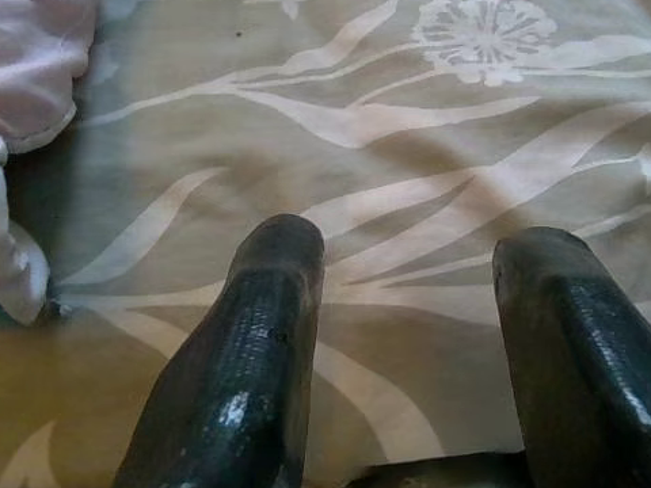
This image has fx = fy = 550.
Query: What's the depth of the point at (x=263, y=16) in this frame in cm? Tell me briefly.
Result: 22.2 cm, roughly.
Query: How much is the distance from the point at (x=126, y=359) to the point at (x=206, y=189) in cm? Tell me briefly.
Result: roughly 6.1 cm
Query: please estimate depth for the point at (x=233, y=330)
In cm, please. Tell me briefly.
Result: I'd say 6.5 cm.
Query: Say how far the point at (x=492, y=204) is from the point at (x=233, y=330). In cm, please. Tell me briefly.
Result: Roughly 14.0 cm in a straight line.
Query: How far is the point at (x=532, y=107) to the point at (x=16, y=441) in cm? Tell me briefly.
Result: Just about 21.2 cm.
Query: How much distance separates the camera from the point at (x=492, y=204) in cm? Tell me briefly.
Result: 18.5 cm, roughly.
